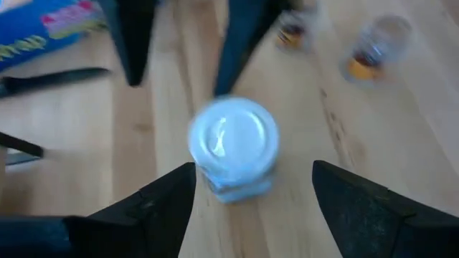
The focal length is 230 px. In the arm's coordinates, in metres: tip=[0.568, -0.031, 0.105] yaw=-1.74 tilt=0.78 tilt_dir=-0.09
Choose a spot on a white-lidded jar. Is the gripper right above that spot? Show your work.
White-lidded jar: at (233, 132)
Spot straight below the gripper: (252, 171)
Error right in the image ≈ -0.009 m
Error up in the image ≈ 0.019 m
Image right, in the arm's axes = (cos(yaw), sin(yaw)) = (cos(-1.74), sin(-1.74)) = (-0.168, -0.986)
Image up, in the arm's axes = (-sin(yaw), cos(yaw)) = (0.986, -0.168)
Move = error right × image right + error up × image up = -0.009 × (-0.168, -0.986) + 0.019 × (0.986, -0.168) = (0.020, 0.006) m
Target = tip + move = (0.568, -0.031) + (0.020, 0.006) = (0.588, -0.025) m
Distance to move = √(0.020² + 0.006²) = 0.021 m
Lined up (within 0.02 m)? 0.021 ≥ 0.02, so no
